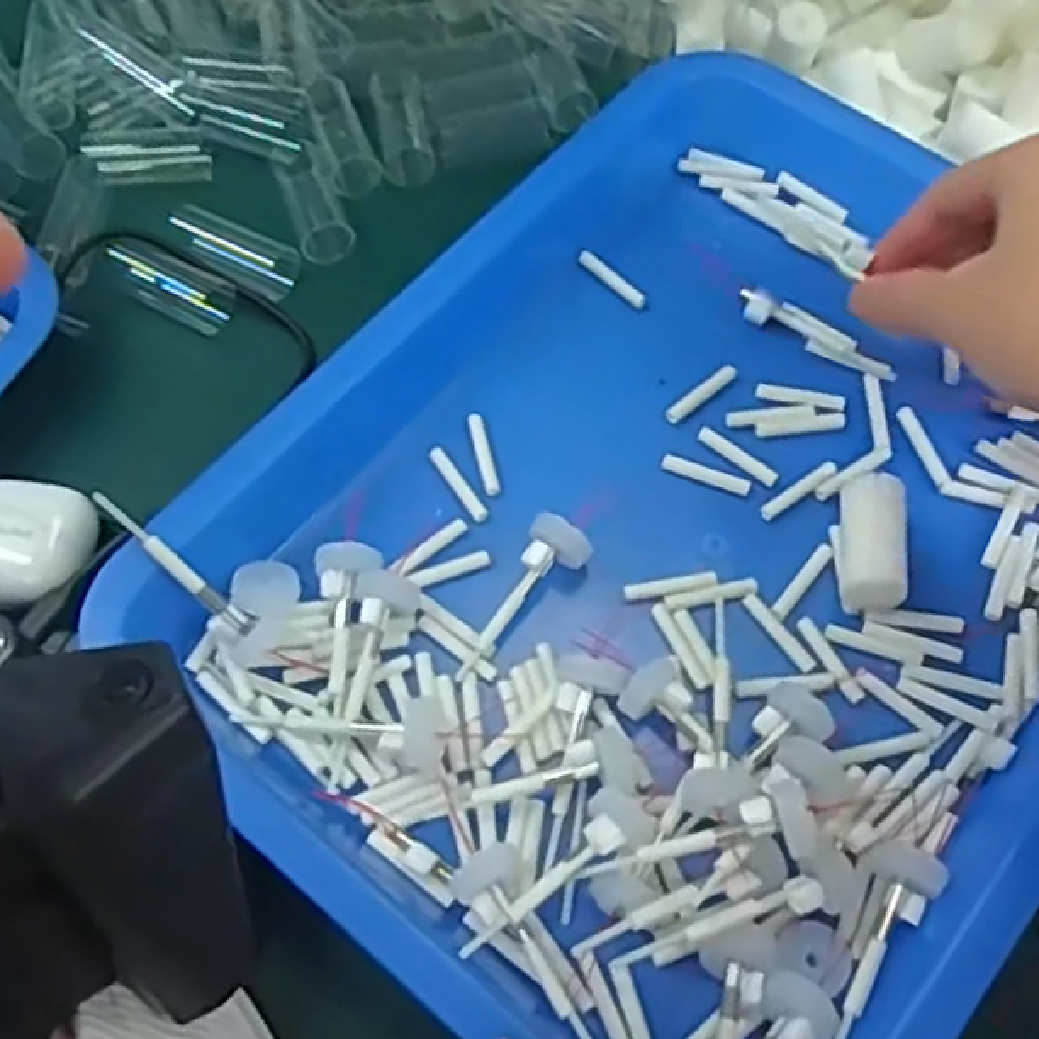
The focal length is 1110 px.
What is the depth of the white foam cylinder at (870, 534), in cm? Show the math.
Edge pixels: (869, 472), (872, 613)
True size ≈ 4.5 cm
Apparent size = √((872 - 869)² + (613 - 472)²) = 141 px
Depth = focal length · true size / apparent size = 1110 · 4.5 / 141 = 35.4 cm
